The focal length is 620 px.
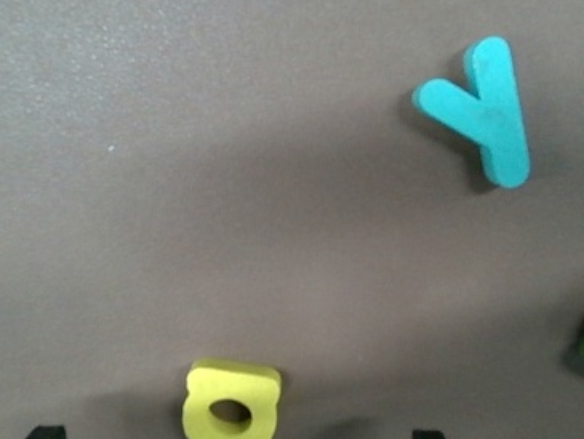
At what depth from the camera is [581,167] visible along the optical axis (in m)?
0.153

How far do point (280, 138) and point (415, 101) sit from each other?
0.034 meters

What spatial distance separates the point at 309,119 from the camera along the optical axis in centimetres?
15.2

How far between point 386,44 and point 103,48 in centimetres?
6.9

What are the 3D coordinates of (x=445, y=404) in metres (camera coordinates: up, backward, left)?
(-0.049, -0.165, -0.041)

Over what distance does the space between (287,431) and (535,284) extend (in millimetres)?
76

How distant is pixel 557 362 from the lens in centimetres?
16.2

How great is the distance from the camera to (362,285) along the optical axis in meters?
0.159

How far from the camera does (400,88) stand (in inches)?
5.94

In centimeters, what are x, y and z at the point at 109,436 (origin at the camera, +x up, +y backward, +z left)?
(-5.9, -16.8, 5.0)

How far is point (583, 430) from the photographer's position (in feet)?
0.542

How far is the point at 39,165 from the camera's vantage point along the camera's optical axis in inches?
6.12

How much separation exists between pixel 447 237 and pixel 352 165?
1.19 inches

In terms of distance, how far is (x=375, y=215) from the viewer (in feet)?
0.512

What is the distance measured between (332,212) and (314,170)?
11mm

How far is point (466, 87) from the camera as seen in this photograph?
0.494ft

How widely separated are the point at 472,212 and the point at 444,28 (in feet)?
0.149

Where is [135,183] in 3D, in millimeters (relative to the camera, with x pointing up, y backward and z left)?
(9, -156, 40)
